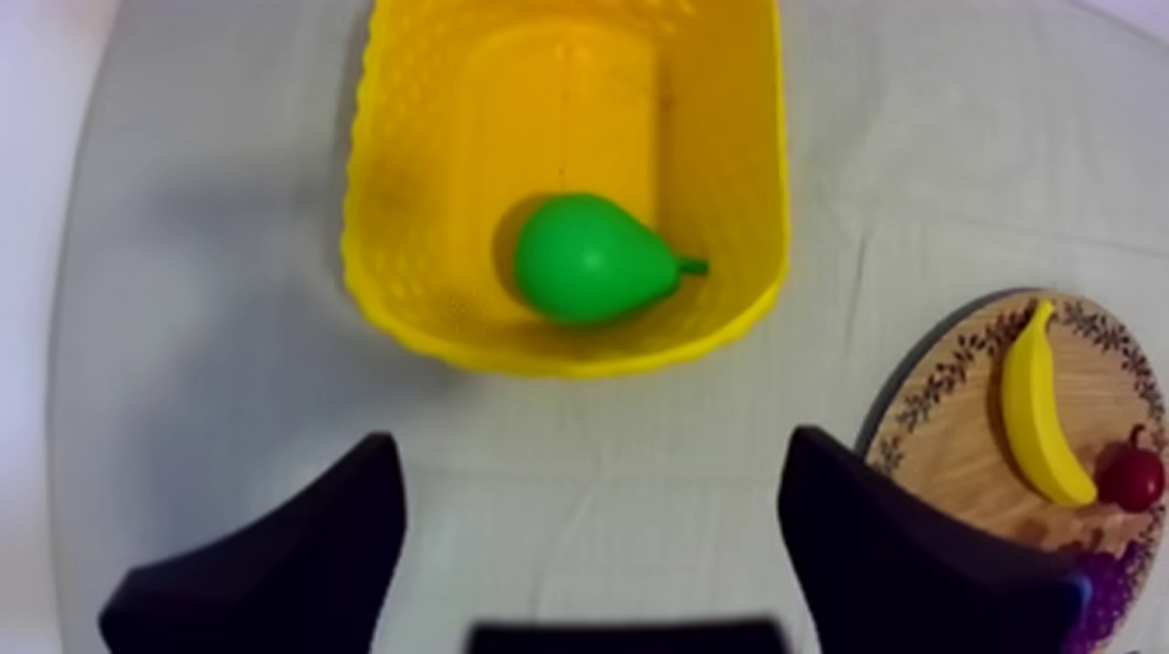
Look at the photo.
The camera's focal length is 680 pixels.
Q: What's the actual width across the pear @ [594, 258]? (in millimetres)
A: 77 millimetres
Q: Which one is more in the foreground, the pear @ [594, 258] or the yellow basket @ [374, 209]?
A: The yellow basket
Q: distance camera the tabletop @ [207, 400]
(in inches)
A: 14.6 inches
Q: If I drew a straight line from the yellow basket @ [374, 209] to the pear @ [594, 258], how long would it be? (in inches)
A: 4.3 inches
